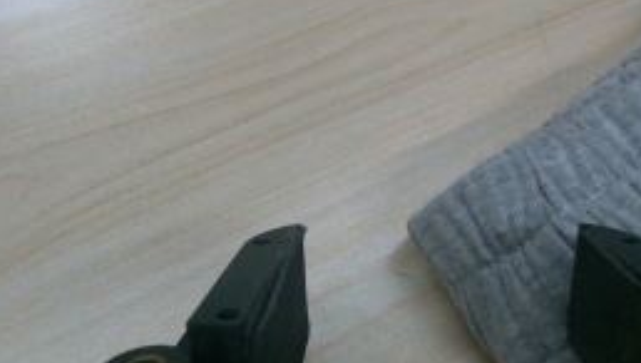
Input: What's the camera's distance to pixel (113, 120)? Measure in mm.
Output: 153
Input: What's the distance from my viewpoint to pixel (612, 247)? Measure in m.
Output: 0.082
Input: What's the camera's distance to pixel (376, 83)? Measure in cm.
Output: 16.4
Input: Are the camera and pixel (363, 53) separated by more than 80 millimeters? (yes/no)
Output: Yes.
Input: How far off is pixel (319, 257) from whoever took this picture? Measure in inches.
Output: 5.5
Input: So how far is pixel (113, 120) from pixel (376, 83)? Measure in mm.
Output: 73
